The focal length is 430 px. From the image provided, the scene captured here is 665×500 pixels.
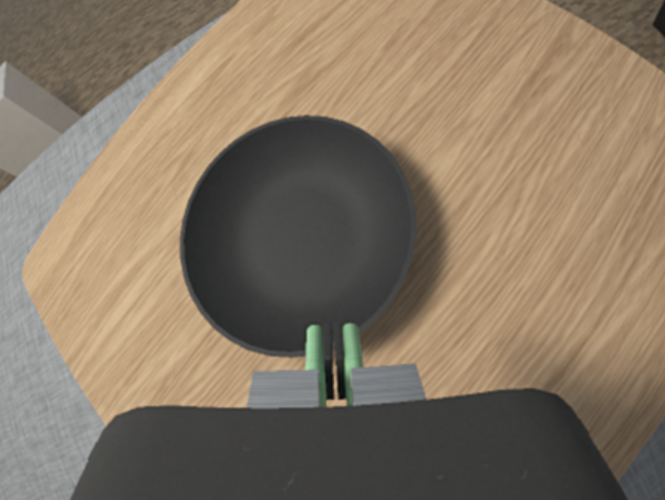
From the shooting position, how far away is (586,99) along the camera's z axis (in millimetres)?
230

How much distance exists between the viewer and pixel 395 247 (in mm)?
224

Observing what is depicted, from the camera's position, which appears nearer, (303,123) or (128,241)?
(303,123)

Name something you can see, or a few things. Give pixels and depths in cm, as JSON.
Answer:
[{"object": "bowl", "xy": [297, 233], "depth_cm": 25.3}]

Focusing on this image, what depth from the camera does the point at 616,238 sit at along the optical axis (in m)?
0.21

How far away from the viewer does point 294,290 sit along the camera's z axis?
0.806ft

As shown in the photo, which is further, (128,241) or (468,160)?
(128,241)

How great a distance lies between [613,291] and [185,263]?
248 mm

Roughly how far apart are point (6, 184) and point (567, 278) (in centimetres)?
240.1

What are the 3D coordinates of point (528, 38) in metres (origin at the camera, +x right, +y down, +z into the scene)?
(0.137, -0.146, 0.249)

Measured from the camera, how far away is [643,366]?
19.0 centimetres

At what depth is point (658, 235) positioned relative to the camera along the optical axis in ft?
0.66

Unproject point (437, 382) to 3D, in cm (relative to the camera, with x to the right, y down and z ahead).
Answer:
(5.6, 7.2, 21.9)

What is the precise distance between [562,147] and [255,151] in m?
0.19

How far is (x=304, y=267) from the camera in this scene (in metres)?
0.25

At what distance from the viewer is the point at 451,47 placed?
0.26 metres

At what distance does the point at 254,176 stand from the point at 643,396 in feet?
0.89
